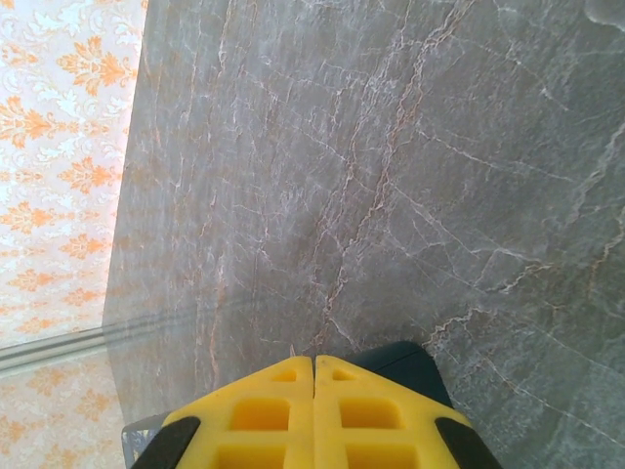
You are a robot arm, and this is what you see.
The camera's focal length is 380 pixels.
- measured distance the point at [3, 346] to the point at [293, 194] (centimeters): 72.9
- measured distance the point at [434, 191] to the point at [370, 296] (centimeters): 5.2
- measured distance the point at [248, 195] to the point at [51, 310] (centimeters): 59.0
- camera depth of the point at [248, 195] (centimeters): 22.5
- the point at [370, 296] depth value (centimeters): 15.5
